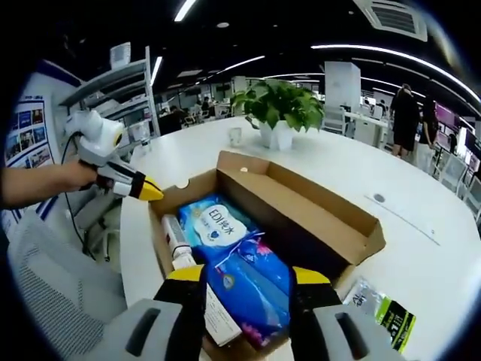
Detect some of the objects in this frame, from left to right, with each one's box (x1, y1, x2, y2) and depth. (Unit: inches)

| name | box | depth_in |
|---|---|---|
| brown cardboard box | [151, 151, 386, 361] | 7.4 |
| white bottle | [162, 214, 192, 259] | 9.3 |
| blue wet wipes package | [178, 194, 256, 262] | 10.6 |
| gray mesh chair | [184, 116, 197, 126] | 181.4 |
| white small box | [204, 284, 242, 347] | 4.2 |
| blue wet wipes package | [206, 250, 289, 347] | 5.3 |
| white cup | [228, 127, 242, 147] | 27.1 |
| green potted plant | [231, 80, 324, 150] | 19.7 |
| blue wet wipes package | [235, 232, 290, 296] | 8.1 |
| gray mesh chair | [321, 106, 347, 135] | 99.9 |

